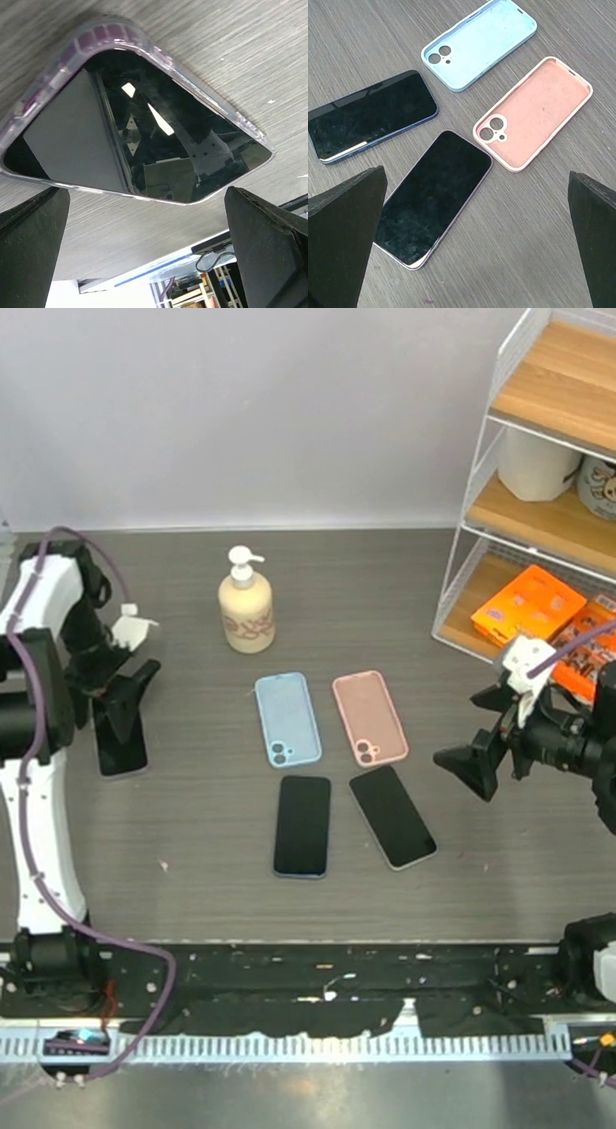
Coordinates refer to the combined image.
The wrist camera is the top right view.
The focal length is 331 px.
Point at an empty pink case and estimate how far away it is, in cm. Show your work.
Position in the image: (533, 113)
Edge pixels: (510, 90), (555, 135)
Size in the image = sqrt((555 - 510)^2 + (135 - 90)^2) = 64 px
True size ≈ 7.8 cm
Depth = focal length * true size / size in the image = 331 * 7.8 / 64 = 40.3 cm
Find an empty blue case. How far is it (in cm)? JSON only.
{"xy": [479, 42], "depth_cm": 43.3}
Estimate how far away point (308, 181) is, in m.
0.363
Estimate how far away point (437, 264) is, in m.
0.336
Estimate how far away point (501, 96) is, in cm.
40.9
